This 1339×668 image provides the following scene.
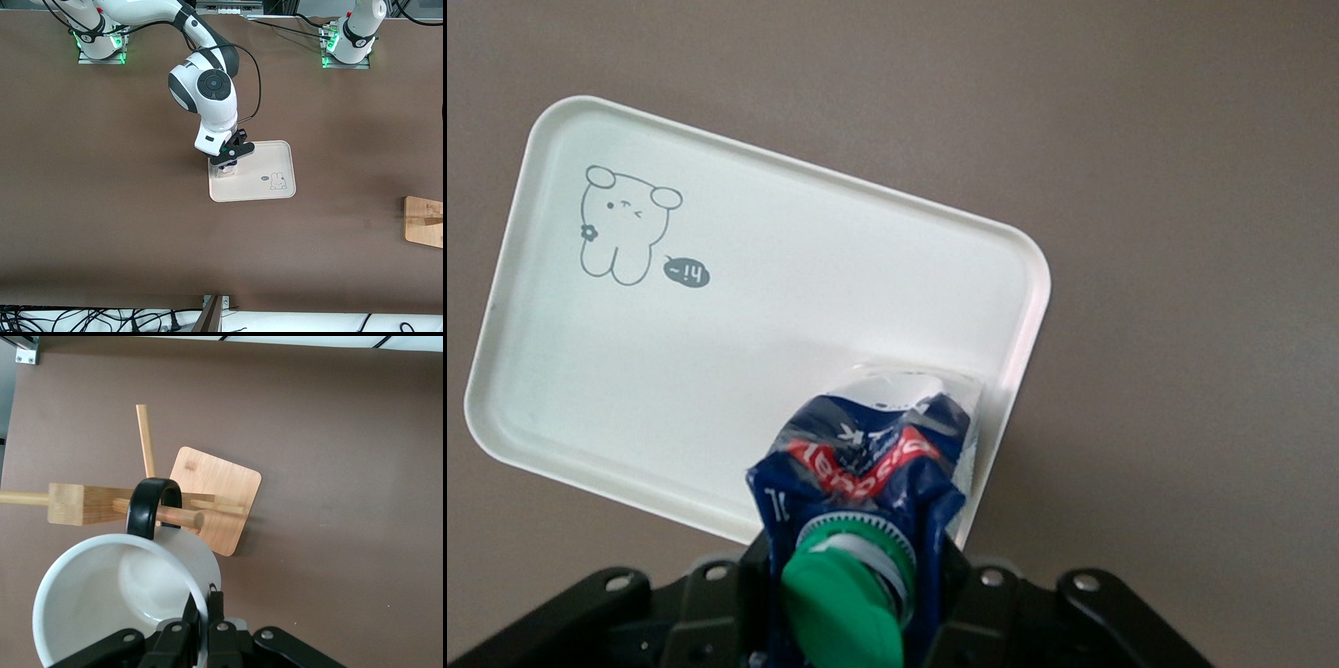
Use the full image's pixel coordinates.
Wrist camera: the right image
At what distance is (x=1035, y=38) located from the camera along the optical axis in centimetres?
29.7

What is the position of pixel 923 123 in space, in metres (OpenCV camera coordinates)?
(0.015, -0.120, 0.302)

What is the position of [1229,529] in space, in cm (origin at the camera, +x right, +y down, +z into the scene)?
(19.4, 11.3, 31.1)

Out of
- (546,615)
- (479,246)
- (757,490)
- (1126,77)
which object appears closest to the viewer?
(546,615)

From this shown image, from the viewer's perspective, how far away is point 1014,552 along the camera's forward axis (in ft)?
1.04

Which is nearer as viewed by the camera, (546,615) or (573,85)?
(546,615)

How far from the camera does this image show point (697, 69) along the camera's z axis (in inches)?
12.03

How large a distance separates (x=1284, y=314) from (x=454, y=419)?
0.49 m

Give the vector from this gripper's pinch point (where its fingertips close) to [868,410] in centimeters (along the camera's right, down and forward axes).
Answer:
(0.1, -3.5, 1.9)

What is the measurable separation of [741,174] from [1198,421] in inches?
11.70

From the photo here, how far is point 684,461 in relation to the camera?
32.0 centimetres

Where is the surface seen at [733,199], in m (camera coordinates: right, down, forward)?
(-0.093, -0.078, 0.307)

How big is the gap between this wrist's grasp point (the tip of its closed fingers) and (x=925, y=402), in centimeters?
4.8

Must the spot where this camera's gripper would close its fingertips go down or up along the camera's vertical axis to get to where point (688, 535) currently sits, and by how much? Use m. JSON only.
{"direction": "down", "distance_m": 0.061}

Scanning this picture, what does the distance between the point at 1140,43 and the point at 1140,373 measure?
184 millimetres

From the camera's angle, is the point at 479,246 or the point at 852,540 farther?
the point at 479,246

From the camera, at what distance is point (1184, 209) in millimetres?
300

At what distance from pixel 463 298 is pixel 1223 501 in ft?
1.52

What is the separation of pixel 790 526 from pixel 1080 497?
22.3 cm

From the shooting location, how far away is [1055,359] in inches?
12.15

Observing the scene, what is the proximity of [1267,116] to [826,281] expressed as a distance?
0.26 m

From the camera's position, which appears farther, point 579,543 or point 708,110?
point 579,543

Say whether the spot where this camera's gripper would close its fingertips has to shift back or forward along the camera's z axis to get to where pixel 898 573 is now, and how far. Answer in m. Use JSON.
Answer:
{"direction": "back", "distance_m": 0.045}

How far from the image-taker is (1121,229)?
302 millimetres

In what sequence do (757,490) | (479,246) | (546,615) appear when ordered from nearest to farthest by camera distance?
(546,615)
(757,490)
(479,246)

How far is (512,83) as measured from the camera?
1.018ft

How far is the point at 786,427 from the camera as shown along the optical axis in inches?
6.48
